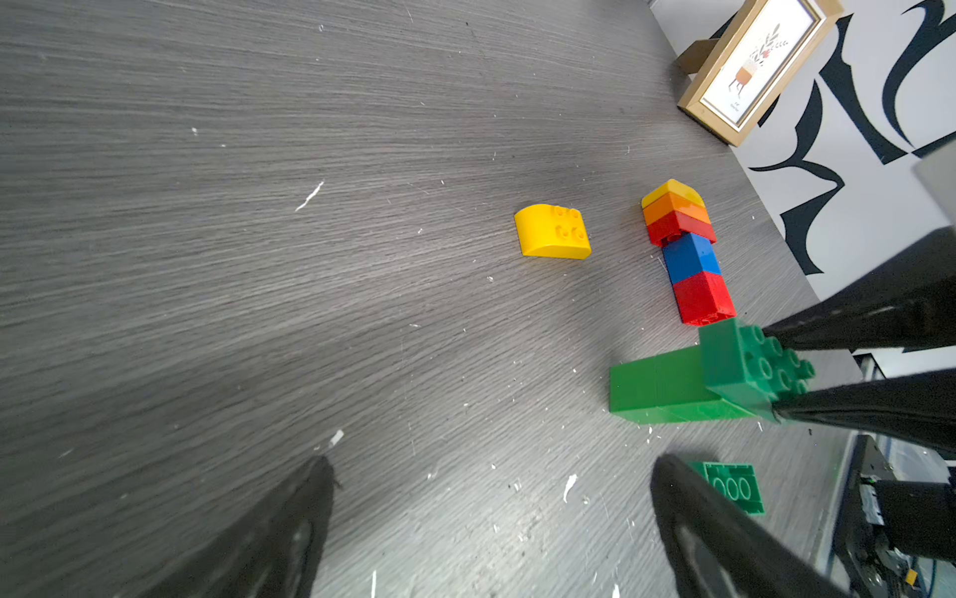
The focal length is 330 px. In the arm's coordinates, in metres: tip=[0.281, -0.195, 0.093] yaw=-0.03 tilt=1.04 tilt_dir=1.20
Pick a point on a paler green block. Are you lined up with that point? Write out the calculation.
Paler green block: pixel (657, 388)
Where the gripper would land if lowered vertically: (406, 475)
Error right in the image ≈ 0.137 m
Error up in the image ≈ 0.043 m
Image right, in the arm's axes = (cos(yaw), sin(yaw)) = (cos(-0.03), sin(-0.03)) = (1.000, -0.030)
Image up, in the arm's axes = (-sin(yaw), cos(yaw)) = (0.030, 1.000)
Move = error right × image right + error up × image up = 0.137 × (1.000, -0.030) + 0.043 × (0.030, 1.000) = (0.138, 0.039) m
New position = tip + move = (0.281, -0.195) + (0.138, 0.039) = (0.419, -0.156) m
Distance to move = √(0.138² + 0.039²) = 0.143 m
Lined up (within 0.02 m)? 0.143 ≥ 0.02, so no
